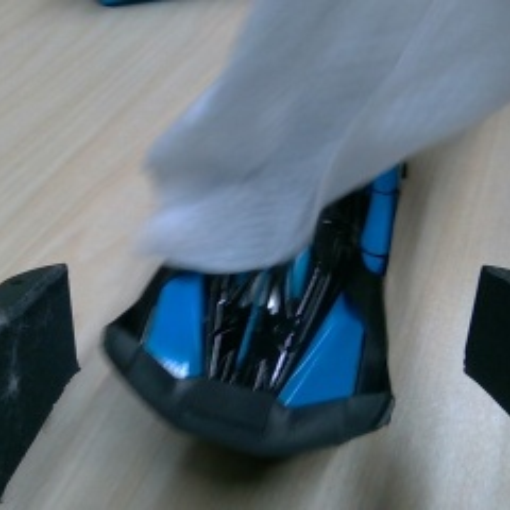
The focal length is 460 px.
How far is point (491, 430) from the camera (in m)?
0.124
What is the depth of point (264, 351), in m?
0.112
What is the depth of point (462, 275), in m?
0.154
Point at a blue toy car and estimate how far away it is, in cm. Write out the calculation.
Position in the image: (262, 345)
Endpoints: (258, 271), (334, 444)
Size in the image = √((334 − 258)² + (444 − 271)²) = 189 px
Real size ≈ 4.7 cm
Distance from the camera = focal length × real size ÷ size in the image = 460 × 4.7 ÷ 189 = 11.4 cm
